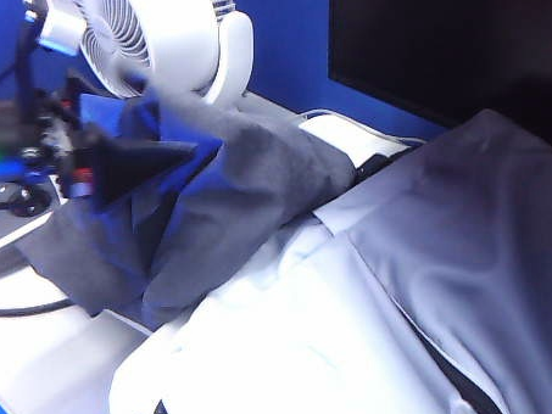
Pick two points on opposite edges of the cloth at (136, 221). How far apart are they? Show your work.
True span ≈ 27.4 cm
Opposite edges: (56, 283), (274, 118)
Span in pixels = √((274 − 56)² + (283 − 118)²) = 273 px
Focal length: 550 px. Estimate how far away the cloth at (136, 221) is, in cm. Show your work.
Distance = focal length × true span / span in pixels = 550 × 27.4 / 273 = 55.2 cm
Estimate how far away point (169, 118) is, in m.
0.470
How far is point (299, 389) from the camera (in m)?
0.424
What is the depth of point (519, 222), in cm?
43.8
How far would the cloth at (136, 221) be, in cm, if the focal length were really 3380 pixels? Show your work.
Distance = focal length × true span / span in pixels = 3380 × 27.4 / 273 = 339.2 cm
